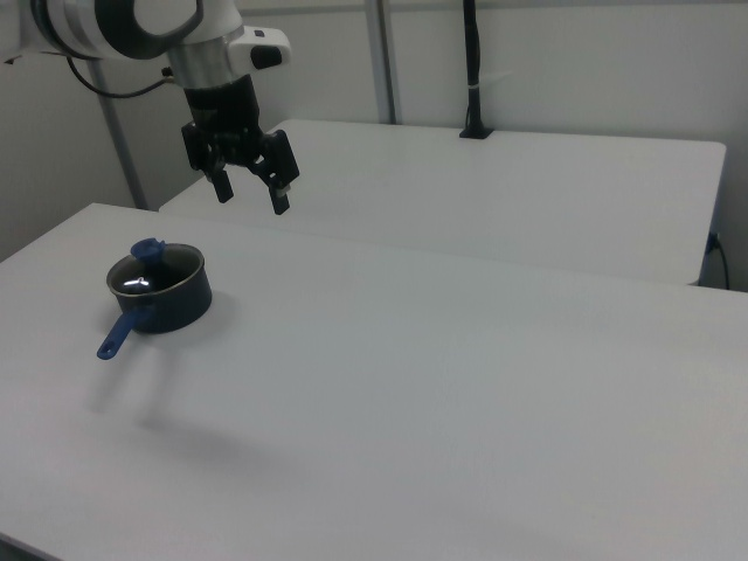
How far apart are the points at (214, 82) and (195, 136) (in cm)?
12.3
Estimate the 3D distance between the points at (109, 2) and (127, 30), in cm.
2.7
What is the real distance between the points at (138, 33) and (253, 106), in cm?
17.7
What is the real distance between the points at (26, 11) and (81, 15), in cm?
7.9
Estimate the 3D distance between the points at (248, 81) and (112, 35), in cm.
17.6
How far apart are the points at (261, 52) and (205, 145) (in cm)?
16.9
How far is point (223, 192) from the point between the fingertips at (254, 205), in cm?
4.6
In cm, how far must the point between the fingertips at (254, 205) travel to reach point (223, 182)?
5.0
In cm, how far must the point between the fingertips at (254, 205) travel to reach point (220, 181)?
5.2
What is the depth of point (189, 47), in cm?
72.5
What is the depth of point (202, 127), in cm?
79.3
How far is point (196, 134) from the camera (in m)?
0.857
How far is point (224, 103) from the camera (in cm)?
77.0
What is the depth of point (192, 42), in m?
0.728
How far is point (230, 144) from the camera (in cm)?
82.4
